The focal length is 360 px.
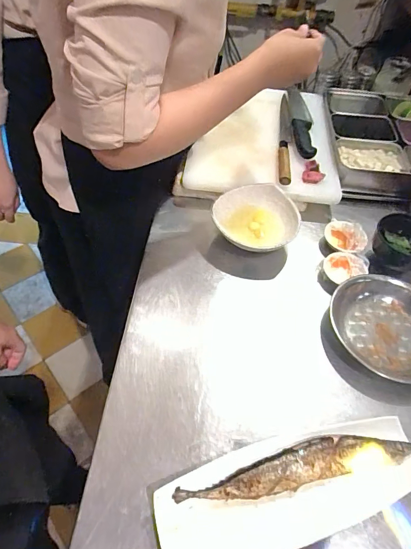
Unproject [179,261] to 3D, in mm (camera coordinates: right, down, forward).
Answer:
(-44, -23, 596)

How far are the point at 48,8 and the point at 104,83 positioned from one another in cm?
12.4

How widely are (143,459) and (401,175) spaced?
649mm

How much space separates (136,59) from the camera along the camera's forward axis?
0.372m

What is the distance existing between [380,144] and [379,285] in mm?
345

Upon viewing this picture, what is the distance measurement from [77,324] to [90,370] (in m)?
0.204

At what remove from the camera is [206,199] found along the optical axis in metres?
0.695

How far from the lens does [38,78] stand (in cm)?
67.6

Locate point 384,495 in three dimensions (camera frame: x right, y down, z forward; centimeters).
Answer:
(19.3, 23.8, 39.1)

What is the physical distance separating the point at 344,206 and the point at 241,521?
1.812 feet

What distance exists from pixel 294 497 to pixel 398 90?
90.8cm

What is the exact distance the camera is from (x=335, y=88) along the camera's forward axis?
0.876 meters

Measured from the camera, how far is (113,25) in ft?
1.150

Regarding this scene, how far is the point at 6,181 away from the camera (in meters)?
0.706

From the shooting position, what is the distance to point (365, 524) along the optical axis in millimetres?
391

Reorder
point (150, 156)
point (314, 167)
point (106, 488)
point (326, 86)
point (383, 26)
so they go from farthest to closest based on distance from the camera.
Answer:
point (383, 26)
point (326, 86)
point (314, 167)
point (150, 156)
point (106, 488)

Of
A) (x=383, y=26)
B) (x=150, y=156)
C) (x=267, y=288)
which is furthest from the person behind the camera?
(x=383, y=26)

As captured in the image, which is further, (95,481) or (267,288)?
(267,288)

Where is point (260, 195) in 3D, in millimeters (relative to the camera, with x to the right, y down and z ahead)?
(97, -140, 640)

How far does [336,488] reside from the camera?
40.1cm

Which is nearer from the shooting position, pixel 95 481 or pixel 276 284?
pixel 95 481

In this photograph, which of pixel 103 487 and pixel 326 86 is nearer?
pixel 103 487

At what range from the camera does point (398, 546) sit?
1.232ft
